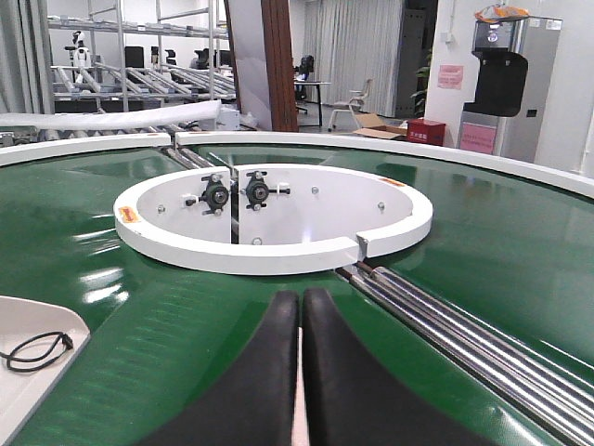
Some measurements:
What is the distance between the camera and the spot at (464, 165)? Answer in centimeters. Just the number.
149.7
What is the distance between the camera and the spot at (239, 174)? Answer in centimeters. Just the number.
117.9
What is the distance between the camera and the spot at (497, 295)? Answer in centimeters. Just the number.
67.7
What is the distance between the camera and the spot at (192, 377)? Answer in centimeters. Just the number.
48.0
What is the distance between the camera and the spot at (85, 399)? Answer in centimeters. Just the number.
44.5
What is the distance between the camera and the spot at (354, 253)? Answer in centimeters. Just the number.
72.9
